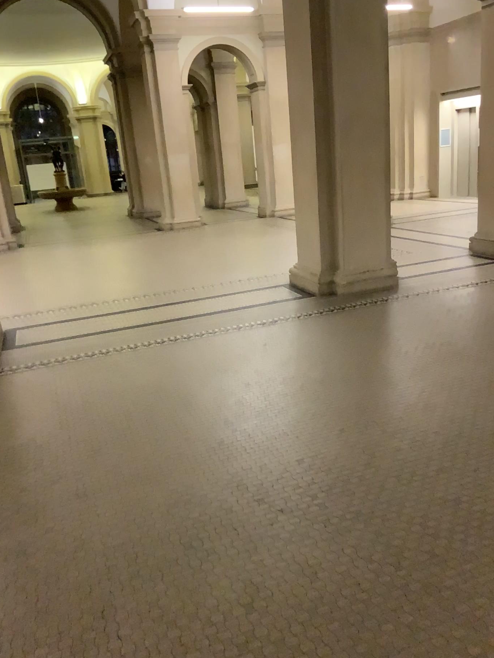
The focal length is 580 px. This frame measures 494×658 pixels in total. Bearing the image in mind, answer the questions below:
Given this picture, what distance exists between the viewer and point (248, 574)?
7.32 ft

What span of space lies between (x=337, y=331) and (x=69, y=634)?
11.2 feet

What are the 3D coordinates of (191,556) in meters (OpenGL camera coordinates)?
(-0.22, -0.92, -2.35)

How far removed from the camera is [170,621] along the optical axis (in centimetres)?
203

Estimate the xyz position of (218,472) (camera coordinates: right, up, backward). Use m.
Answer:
(-0.14, -0.74, -2.97)

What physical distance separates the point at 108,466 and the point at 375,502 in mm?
1424

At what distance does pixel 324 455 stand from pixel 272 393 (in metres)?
0.85

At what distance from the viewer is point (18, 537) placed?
2.57m

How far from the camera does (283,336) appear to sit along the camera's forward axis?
16.1 ft

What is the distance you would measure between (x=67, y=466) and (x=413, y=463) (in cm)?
183

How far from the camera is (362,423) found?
334 centimetres

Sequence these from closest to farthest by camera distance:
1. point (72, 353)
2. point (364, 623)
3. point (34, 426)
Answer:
point (364, 623)
point (34, 426)
point (72, 353)

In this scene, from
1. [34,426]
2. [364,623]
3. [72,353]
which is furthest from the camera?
[72,353]

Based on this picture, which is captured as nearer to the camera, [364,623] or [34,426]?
[364,623]

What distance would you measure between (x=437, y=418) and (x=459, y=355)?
102cm

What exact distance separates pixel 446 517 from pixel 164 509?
125cm

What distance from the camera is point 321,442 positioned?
3172mm

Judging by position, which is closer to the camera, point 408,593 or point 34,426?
point 408,593

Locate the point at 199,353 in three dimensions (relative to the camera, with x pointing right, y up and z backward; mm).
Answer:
(-384, -198, -4698)

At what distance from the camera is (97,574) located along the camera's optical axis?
2293mm

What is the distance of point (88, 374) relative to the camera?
4.48m

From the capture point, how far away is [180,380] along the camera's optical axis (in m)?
4.20
